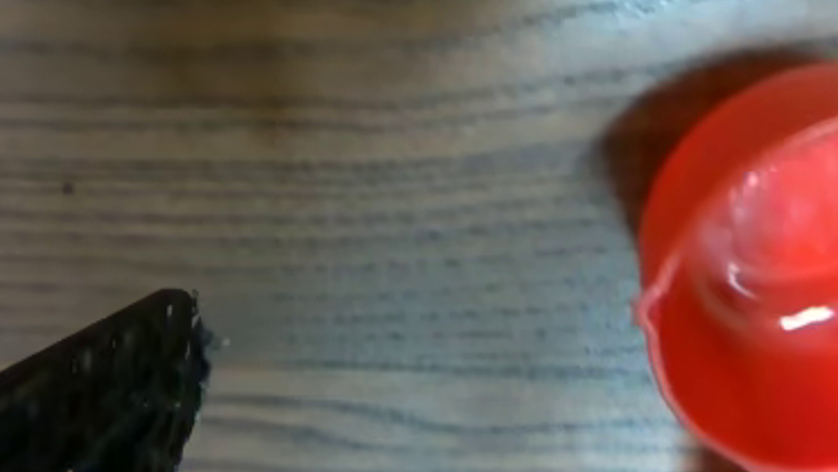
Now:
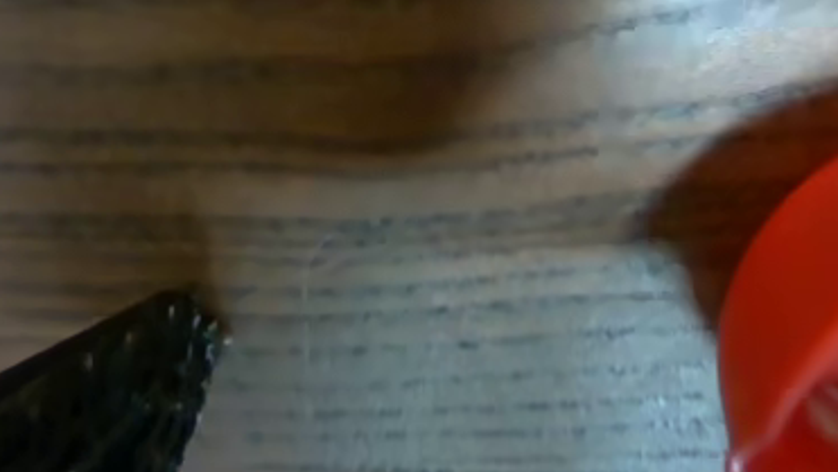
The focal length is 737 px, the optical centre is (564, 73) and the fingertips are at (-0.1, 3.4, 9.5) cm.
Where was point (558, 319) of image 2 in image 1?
[522, 241]
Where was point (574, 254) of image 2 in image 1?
[534, 189]
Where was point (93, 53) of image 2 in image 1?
[174, 38]
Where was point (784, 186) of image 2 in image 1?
[684, 131]
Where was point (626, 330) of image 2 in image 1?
[576, 250]
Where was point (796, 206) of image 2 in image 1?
[688, 140]
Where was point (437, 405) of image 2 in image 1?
[430, 311]
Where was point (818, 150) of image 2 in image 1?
[714, 106]
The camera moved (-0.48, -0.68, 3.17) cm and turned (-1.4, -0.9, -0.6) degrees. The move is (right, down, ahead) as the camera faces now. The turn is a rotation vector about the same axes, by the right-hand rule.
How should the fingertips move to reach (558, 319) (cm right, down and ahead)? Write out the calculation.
Same point in image 1: (522, 241)
Lens distortion: small
With the camera's turn undone = (522, 241) rotated by (1.4, 0.9, 0.6) degrees = (532, 222)
Parallax in y = 222 - 319 = -97 px
Pixels from centre = 222 - 73 = 149 px
Depth = (focal length * move down - pixels from centre * move ahead) / parallax = (737 * (-0.68) - 149 * 3.17) / (-97) = (-501.16 - 472.33) / (-97) = -973.49 / (-97) = 10.0 cm
Right of the camera = (x - centre x) * depth / focal length = (558 - 564) * 10.0 / 737 = -0.1 cm
Down from the camera = (y - centre y) * depth / focal length = (319 - 73) * 10.0 / 737 = 3.3 cm
From the fingertips = (right, down, depth) - fingertips = (-0.1, 3.3, 10.0) - (-0.1, 3.4, 9.5) = (0.0, -0.1, 0.5) cm
Between the fingers? yes
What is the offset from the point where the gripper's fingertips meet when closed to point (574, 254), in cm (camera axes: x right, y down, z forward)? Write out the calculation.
Same point in image 1: (534, 189)
Lens distortion: small
With the camera's turn undone = (534, 189) rotated by (1.4, 0.9, 0.6) degrees = (545, 170)
Parallax in y = 170 - 254 = -84 px
Pixels from centre = 170 - 73 = 97 px
Depth = (focal length * move down - pixels from centre * move ahead) / parallax = (737 * (-0.68) - 97 * 3.17) / (-84) = (-501.16 - 307.49) / (-84) = -808.65 / (-84) = 9.6 cm
Right of the camera = (x - centre x) * depth / focal length = (574 - 564) * 9.6 / 737 = 0.1 cm
Down from the camera = (y - centre y) * depth / focal length = (254 - 73) * 9.6 / 737 = 2.4 cm
From the fingertips = (right, down, depth) - fingertips = (0.1, 2.4, 9.6) - (-0.1, 3.4, 9.5) = (0.2, -1.0, 0.1) cm
Between the fingers? maybe
